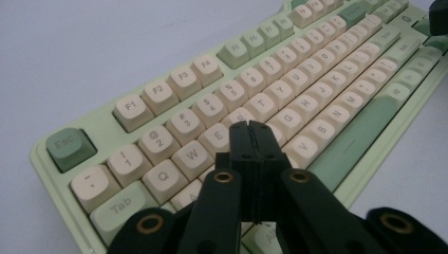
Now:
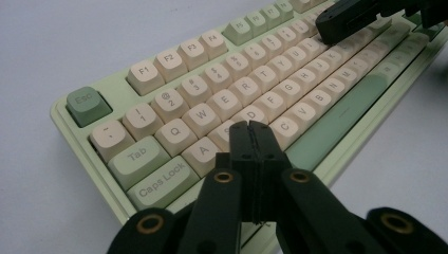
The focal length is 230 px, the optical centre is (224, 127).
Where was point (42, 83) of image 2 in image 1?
[29, 112]
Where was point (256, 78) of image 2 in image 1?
[252, 109]
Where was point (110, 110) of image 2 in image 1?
[94, 151]
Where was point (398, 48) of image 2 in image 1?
[408, 65]
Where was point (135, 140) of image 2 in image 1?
[121, 186]
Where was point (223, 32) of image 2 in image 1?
[218, 54]
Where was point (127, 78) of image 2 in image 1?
[113, 113]
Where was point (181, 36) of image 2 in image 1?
[175, 54]
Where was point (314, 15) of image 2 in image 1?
[315, 31]
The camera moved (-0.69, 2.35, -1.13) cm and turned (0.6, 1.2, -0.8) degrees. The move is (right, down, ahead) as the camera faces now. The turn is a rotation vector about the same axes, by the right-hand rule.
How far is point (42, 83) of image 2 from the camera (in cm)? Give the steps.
Match in image 1: (29, 112)
Lens distortion: small
Corrected for the turn = (29, 112) rotated by (-0.6, -1.2, 0.8) degrees = (21, 111)
Shift in y = 111 − 83 = 28 px
Pixels from centre = 111 − 127 = -16 px
Depth = (focal length × move down − pixels from centre × move ahead) / shift = (230 × 2.35 − (-16) × (-1.13)) / 28 = (540.5 − 18.08) / 28 = 522.42 / 28 = 18.7 cm
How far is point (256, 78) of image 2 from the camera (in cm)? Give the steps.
Match in image 1: (252, 109)
Lens distortion: small
Corrected for the turn = (252, 109) rotated by (-0.6, -1.2, 0.8) degrees = (247, 112)
Shift in y = 112 − 78 = 34 px
Pixels from centre = 112 − 127 = -15 px
Depth = (focal length × move down − pixels from centre × move ahead) / shift = (230 × 2.35 − (-15) × (-1.13)) / 34 = (540.5 − 16.95) / 34 = 523.55 / 34 = 15.4 cm
